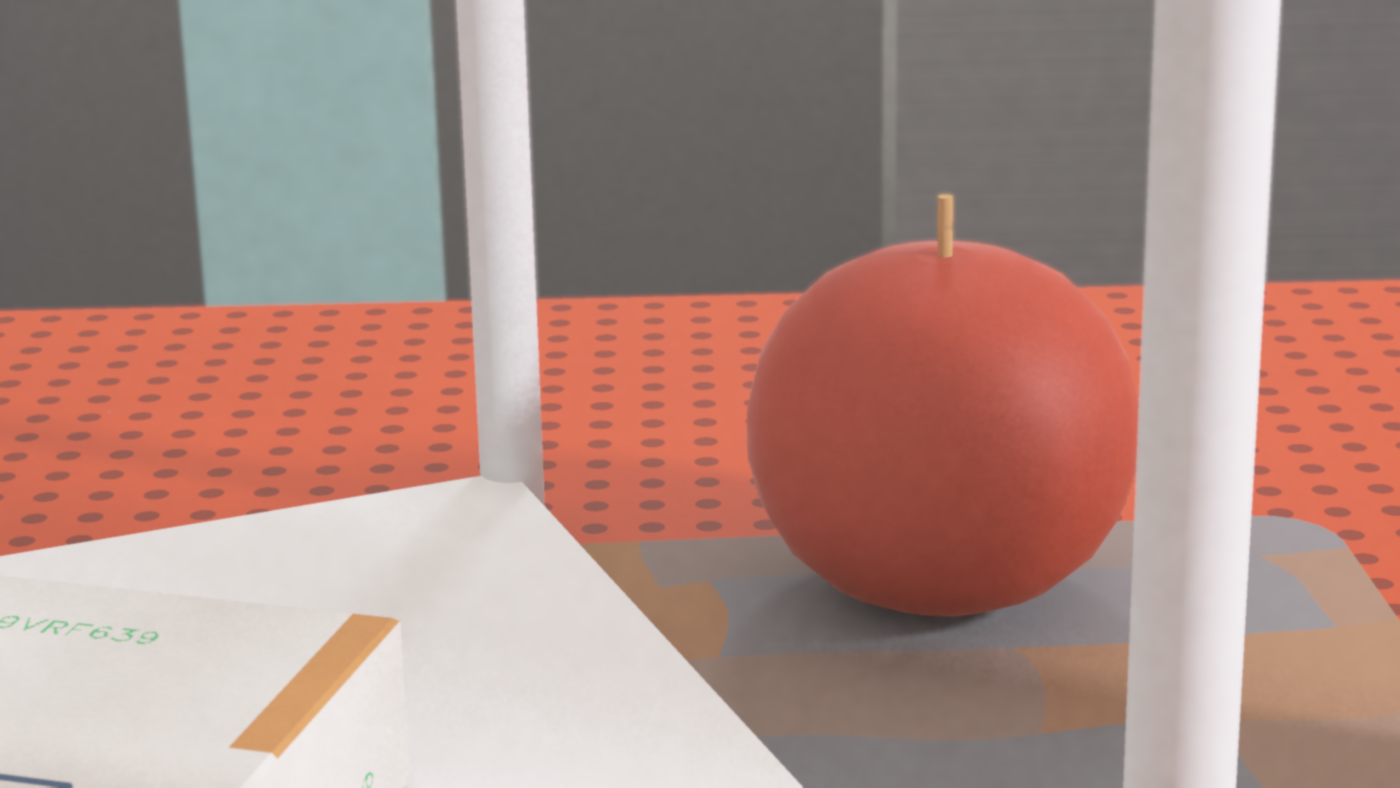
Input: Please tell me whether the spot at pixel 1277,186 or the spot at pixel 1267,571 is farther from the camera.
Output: the spot at pixel 1277,186
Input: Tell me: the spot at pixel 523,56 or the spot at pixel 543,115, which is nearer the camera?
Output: the spot at pixel 523,56
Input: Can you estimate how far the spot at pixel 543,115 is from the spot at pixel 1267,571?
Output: 3.587 metres
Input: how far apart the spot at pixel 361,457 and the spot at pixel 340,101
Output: 1.863 metres
